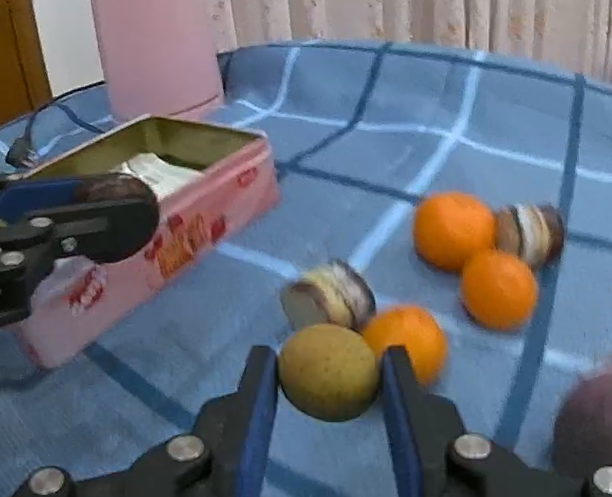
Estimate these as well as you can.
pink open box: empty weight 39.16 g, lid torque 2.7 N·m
Question: Of point <346, 370> and point <483, 481>, which has the smaller depth?
Answer: Point <483, 481>.

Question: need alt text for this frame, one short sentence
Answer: A gripper holds a round yellow-brown item above a blue checked cloth with orange fruit and a pink box.

Question: From the viewpoint of this shot, is the spot seen at <329, 371> under 6 cm away? Yes or no?
Answer: No.

Question: Please estimate how far point <464, 374> lies from point <346, 370>. Measure in cm. Roughly is fine.
Answer: 11 cm.

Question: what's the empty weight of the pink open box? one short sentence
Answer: The pink open box weighs 39.16 g empty.

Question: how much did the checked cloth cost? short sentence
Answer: I can't tell what the cloth cost from a photo.

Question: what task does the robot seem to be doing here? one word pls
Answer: Grasping

